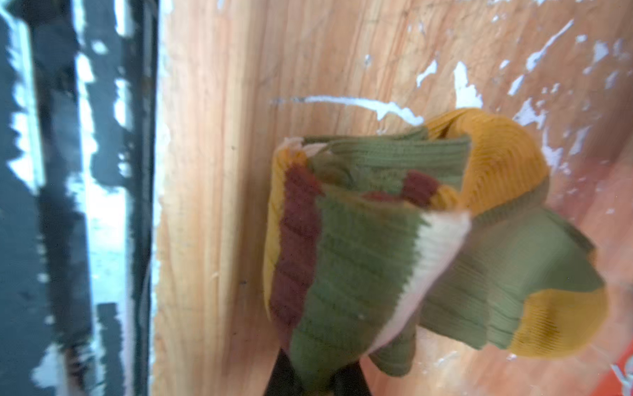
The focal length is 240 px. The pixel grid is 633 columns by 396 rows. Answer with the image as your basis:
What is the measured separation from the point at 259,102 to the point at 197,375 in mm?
99

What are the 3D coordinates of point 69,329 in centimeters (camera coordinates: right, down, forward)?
(-7.7, 3.9, 7.5)

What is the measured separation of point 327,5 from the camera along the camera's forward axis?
66 mm

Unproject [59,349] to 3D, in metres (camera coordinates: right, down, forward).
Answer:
(-0.081, 0.045, 0.076)

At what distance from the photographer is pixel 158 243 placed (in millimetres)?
72

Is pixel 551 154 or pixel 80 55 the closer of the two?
pixel 80 55

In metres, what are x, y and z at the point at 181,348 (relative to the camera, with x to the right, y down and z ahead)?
(-0.049, 0.051, 0.088)

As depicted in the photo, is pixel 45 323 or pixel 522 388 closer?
pixel 45 323

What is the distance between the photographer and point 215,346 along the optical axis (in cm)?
9.3

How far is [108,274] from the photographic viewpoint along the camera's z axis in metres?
0.074

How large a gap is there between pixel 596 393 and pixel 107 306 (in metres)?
0.784

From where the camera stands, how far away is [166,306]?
80 millimetres

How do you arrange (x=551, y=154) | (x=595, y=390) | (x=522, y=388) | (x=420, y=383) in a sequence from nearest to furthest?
(x=551, y=154), (x=420, y=383), (x=522, y=388), (x=595, y=390)

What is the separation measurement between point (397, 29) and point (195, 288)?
0.104 meters

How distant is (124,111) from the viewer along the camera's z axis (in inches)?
2.40

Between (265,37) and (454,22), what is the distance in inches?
2.66

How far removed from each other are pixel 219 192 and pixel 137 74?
34 millimetres

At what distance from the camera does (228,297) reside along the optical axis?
8.8 cm

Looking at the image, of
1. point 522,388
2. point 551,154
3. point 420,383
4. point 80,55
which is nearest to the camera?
point 80,55

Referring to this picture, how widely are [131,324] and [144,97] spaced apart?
70 mm

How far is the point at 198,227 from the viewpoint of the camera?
0.246 ft

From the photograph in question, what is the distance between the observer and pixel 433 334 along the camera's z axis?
155 millimetres

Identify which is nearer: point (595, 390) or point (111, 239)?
point (111, 239)
